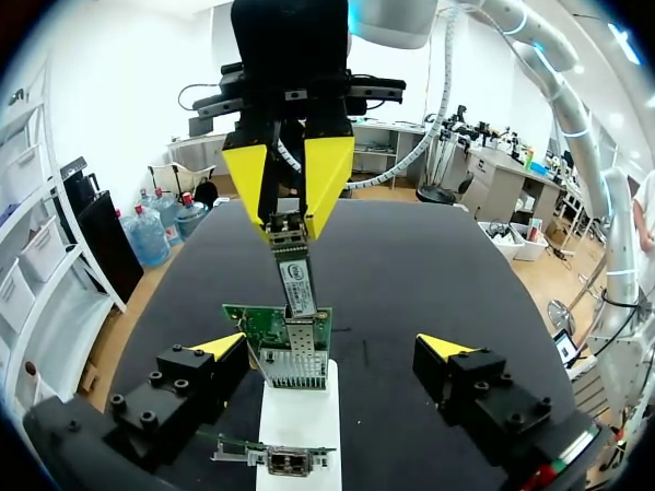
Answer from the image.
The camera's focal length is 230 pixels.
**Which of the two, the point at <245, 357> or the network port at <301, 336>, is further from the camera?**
Farther: the network port at <301, 336>

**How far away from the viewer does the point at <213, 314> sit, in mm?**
I'd estimate 291 millimetres.

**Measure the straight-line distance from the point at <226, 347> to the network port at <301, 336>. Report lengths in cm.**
Somewhere around 6.3 centimetres.

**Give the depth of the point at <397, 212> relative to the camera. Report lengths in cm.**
The point at <397, 212> sits about 52.7 centimetres away.

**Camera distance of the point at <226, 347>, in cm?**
About 8.5 centimetres.

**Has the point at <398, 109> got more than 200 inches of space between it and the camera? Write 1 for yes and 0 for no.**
0

